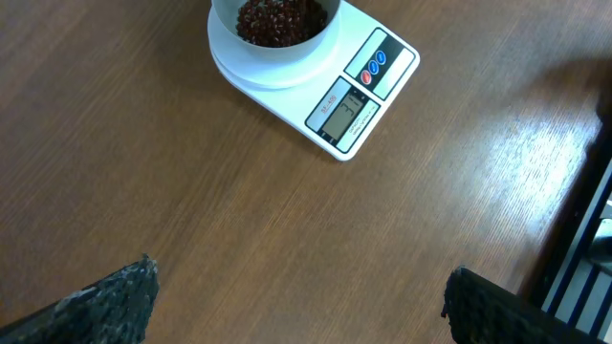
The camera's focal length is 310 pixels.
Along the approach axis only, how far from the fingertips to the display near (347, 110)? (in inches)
10.0 inches in the pointing direction.
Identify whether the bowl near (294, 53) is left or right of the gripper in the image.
Left, that's it.
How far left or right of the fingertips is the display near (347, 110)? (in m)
It comes to 0.044 meters to the right.
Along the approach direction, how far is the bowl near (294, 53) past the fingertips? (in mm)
Close to 239 millimeters.
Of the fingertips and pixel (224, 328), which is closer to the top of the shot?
The fingertips are closer to the top edge than pixel (224, 328).
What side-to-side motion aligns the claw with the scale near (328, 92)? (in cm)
For the scale near (328, 92): 2.3 centimeters to the right.
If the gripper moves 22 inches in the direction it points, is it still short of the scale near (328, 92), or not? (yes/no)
no
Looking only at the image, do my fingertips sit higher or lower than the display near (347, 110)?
In the image, the fingertips appear lower than the display near (347, 110).
